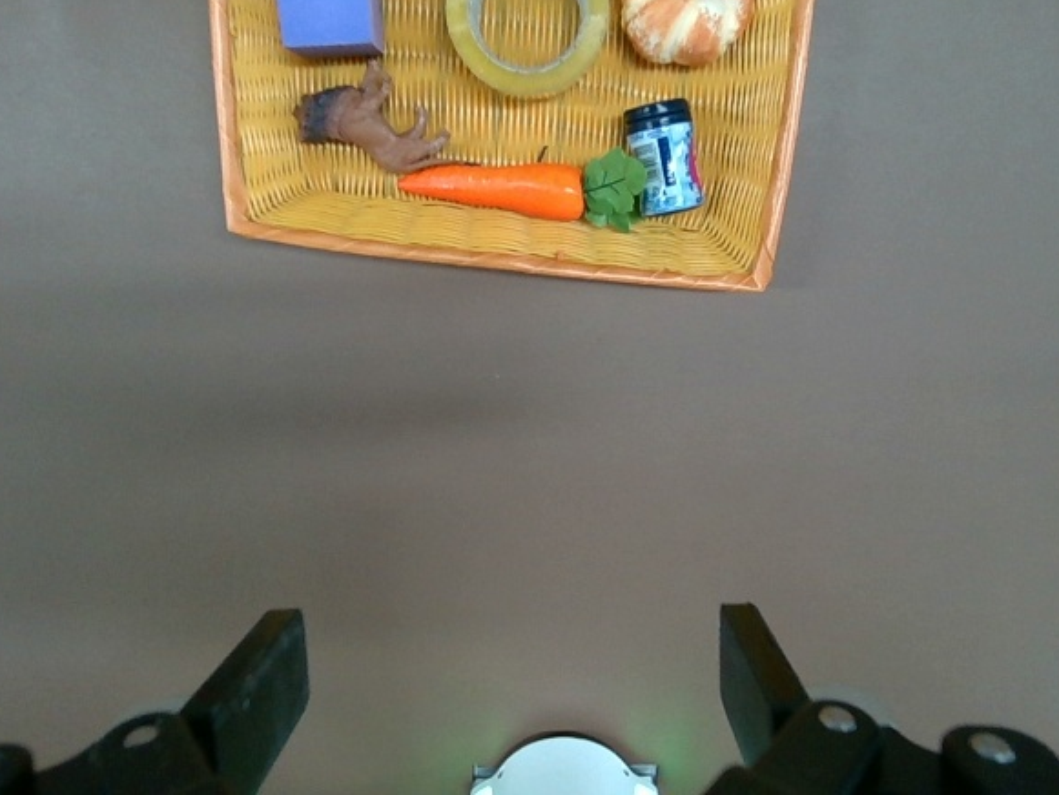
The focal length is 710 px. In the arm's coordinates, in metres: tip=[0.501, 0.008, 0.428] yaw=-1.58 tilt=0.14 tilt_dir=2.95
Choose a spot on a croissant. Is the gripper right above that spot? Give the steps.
Croissant: at (677, 20)
Where the gripper would land: (555, 306)
Gap right in the image ≈ 0.087 m
Gap up in the image ≈ 0.203 m
Image right, in the arm's axes = (cos(yaw), sin(yaw)) = (cos(-1.58), sin(-1.58)) = (-0.009, -1.000)
Image up, in the arm's axes = (-sin(yaw), cos(yaw)) = (1.000, -0.009)
Move = gap right · image right + gap up · image up = 0.087 · (-0.009, -1.000) + 0.203 · (1.000, -0.009) = (0.202, -0.089) m
Goal = tip + move = (0.501, 0.008) + (0.202, -0.089) = (0.703, -0.081) m
Distance to move = √(0.202² + (-0.089)²) = 0.221 m
Lined up (within 0.02 m)? 0.221 ≥ 0.02, so no
